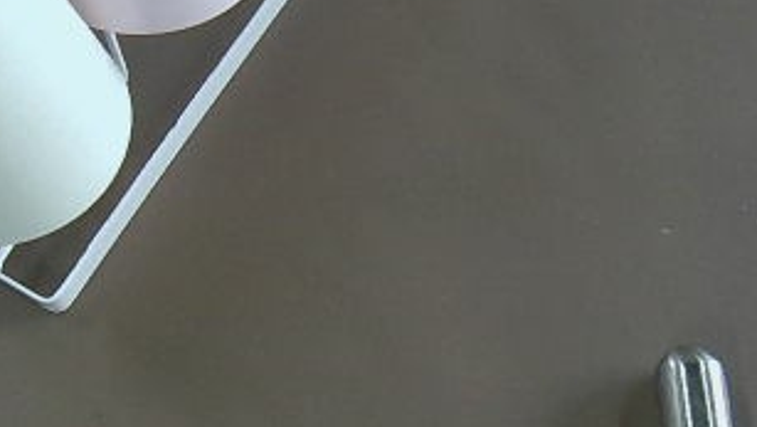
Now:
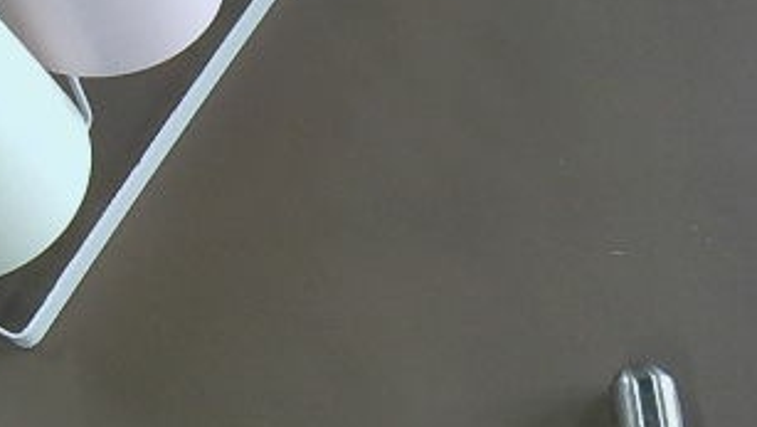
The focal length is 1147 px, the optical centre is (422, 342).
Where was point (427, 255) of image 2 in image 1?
[469, 229]
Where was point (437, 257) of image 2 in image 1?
[480, 232]
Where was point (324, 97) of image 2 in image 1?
[366, 62]
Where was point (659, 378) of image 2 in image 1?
[707, 362]
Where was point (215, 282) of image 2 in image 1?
[251, 251]
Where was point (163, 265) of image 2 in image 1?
[198, 231]
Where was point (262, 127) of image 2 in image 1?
[302, 91]
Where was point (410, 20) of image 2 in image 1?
out of view
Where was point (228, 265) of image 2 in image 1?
[264, 233]
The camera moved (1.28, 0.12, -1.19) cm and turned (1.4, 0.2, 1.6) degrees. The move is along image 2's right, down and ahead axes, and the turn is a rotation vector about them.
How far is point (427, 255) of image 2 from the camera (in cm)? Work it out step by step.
Same point in image 1: (469, 229)
Lens distortion: small
With the camera's turn undone = (469, 229) rotated by (-1.4, -0.2, -1.6) degrees = (462, 256)
Disparity in x = 462 − 427 = 35 px
Pixels from centre = 462 − 422 = 40 px
Depth = (focal length × move right − pixels from centre × move ahead) / disparity = (1147 × 1.28 − 40 × (-1.19)) / 35 = (1468.16 − (-47.6)) / 35 = 1515.76 / 35 = 43.3 cm
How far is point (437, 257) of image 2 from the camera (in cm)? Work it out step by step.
Same point in image 1: (480, 232)
Lens distortion: small
With the camera's turn undone = (480, 232) rotated by (-1.4, -0.2, -1.6) degrees = (473, 259)
Disparity in x = 473 − 437 = 36 px
Pixels from centre = 473 − 422 = 51 px
Depth = (focal length × move right − pixels from centre × move ahead) / disparity = (1147 × 1.28 − 51 × (-1.19)) / 36 = (1468.16 − (-60.69)) / 36 = 1528.85 / 36 = 42.5 cm
